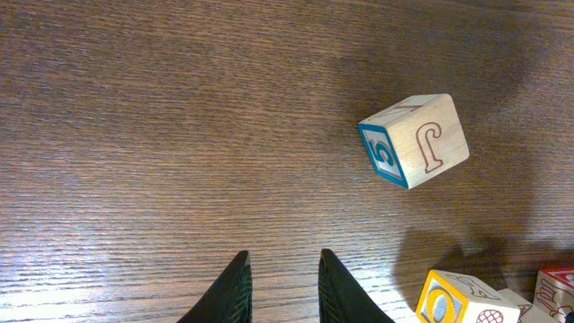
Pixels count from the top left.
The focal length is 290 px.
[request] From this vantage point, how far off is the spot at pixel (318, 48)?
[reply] around 5.4 inches
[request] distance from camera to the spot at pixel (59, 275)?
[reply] around 5.4 inches
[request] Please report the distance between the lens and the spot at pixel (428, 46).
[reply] around 5.7 inches
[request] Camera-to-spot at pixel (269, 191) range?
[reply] around 5.7 inches
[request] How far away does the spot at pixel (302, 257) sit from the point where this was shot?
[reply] around 6.0 inches
